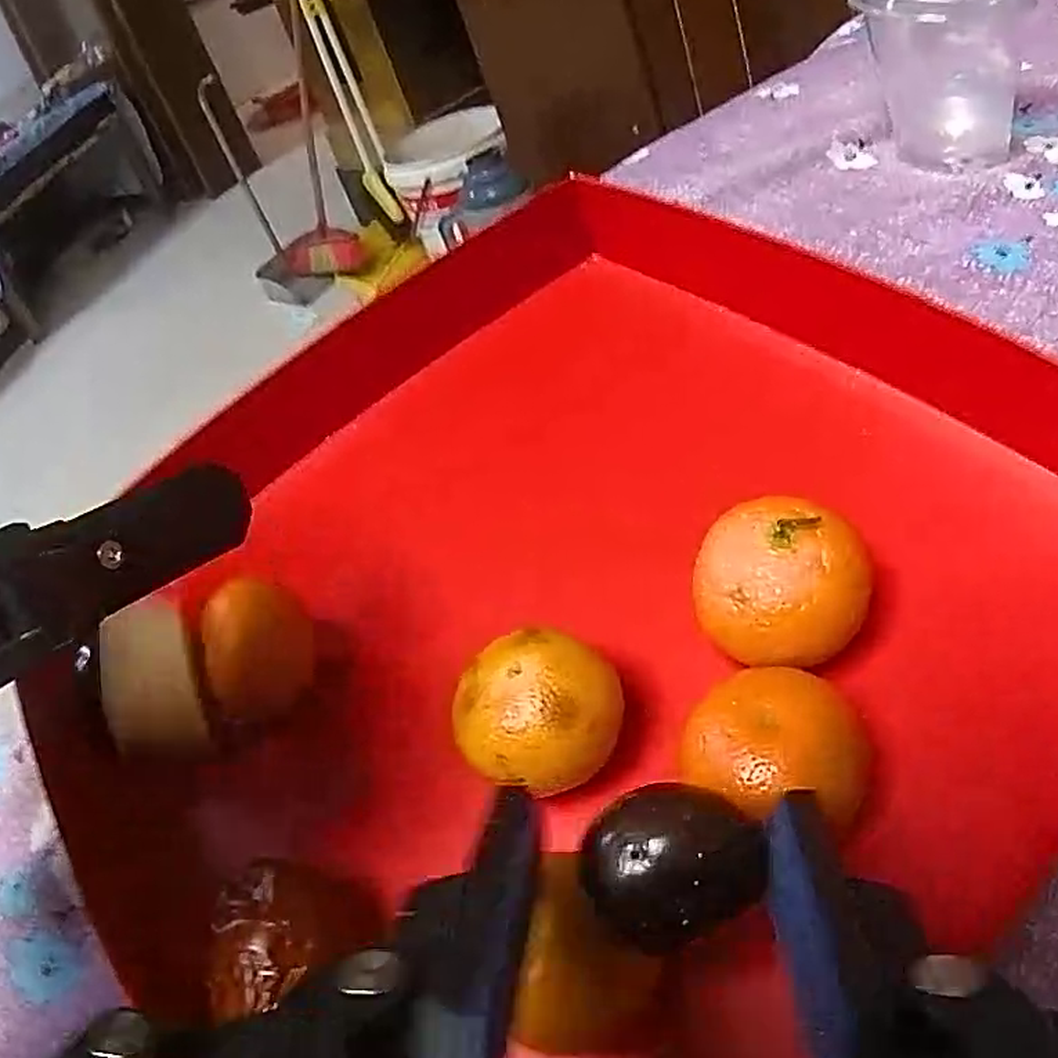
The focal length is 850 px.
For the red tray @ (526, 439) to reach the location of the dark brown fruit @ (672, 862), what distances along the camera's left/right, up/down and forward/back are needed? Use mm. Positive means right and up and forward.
[38, -78, -129]

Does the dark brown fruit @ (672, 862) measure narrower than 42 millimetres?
Yes.

